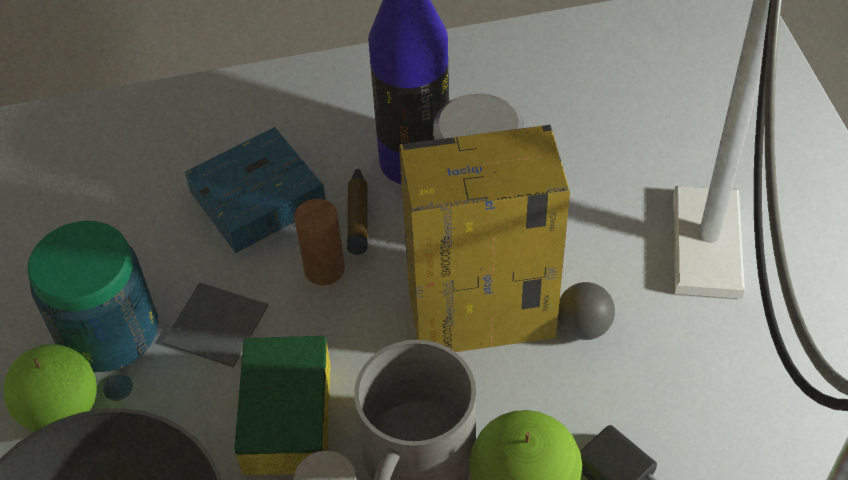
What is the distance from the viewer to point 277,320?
95.0cm

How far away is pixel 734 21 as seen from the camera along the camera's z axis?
1.135 m

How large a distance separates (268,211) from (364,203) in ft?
0.255

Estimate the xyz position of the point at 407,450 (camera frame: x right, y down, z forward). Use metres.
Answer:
(-0.011, 0.135, 0.797)

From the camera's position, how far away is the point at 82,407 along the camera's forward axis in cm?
87.1

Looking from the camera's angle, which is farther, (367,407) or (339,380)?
(339,380)

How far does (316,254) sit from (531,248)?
18.2 cm

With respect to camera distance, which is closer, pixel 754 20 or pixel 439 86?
pixel 754 20

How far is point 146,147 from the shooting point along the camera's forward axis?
1063mm

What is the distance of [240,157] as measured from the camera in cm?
101.6

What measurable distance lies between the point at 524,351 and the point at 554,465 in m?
0.142

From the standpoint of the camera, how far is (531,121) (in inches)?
42.03

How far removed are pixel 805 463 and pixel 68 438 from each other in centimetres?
50.6

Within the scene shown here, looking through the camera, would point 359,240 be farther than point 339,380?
Yes

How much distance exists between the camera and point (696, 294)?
0.949 m

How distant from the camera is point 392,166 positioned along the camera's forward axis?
1016 millimetres

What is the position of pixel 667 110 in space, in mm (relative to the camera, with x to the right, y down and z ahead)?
(209, -111, 1070)
